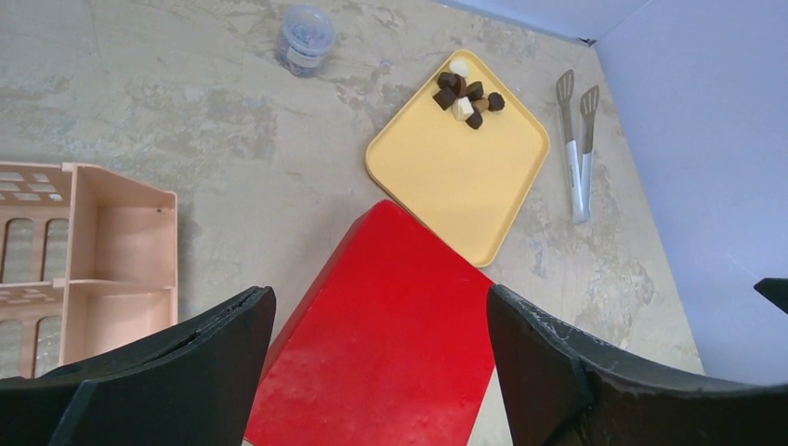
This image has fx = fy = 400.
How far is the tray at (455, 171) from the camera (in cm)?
58.7
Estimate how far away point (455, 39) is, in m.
0.643
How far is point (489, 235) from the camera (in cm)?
55.1
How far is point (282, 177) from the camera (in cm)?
43.5
